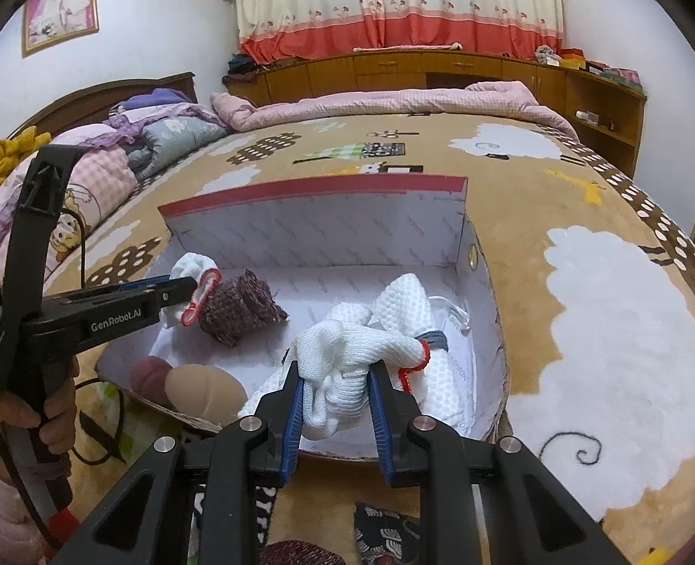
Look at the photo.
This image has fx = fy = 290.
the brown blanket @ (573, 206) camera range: 12.1 in
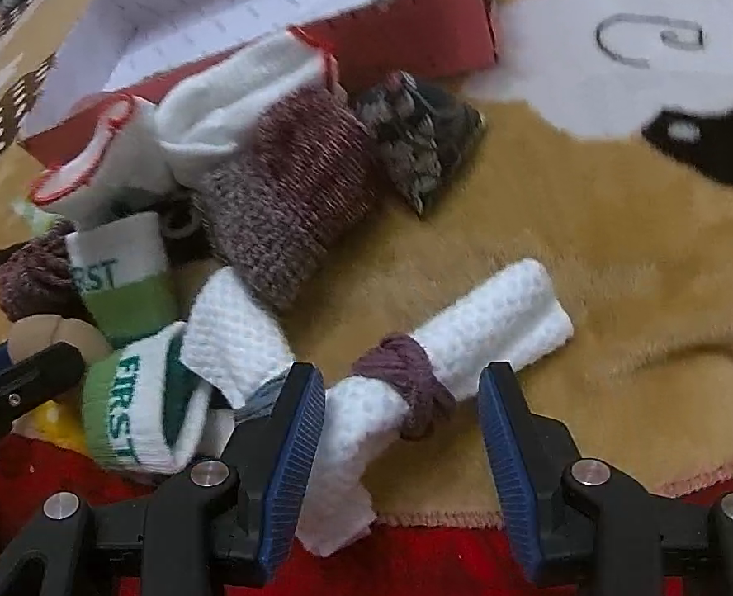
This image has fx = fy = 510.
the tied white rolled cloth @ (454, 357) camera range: 5.4 in
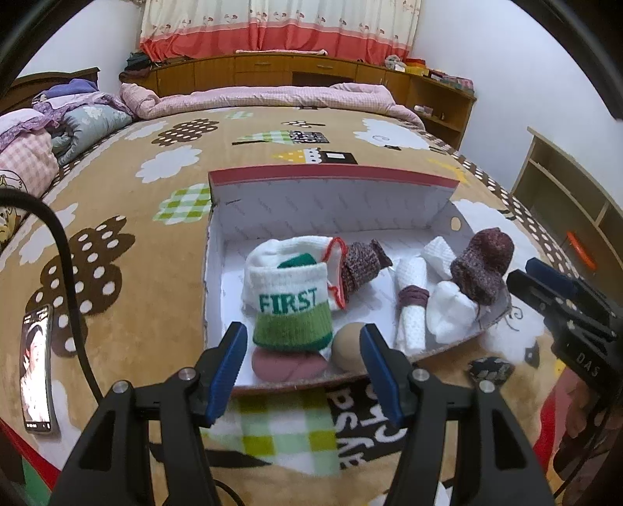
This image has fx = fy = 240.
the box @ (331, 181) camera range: 8.5 in
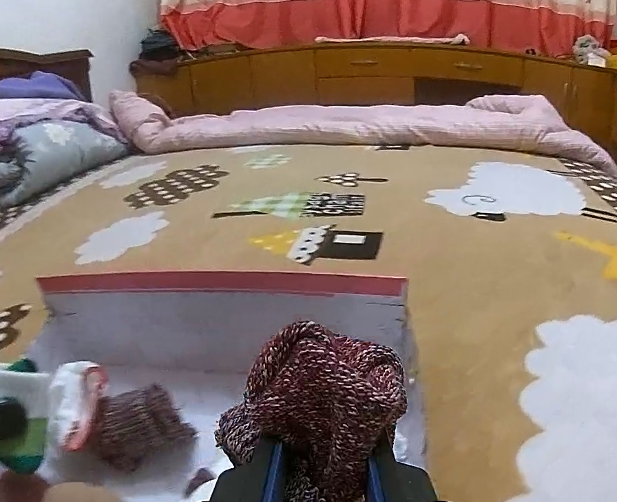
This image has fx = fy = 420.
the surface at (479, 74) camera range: 81.3 in
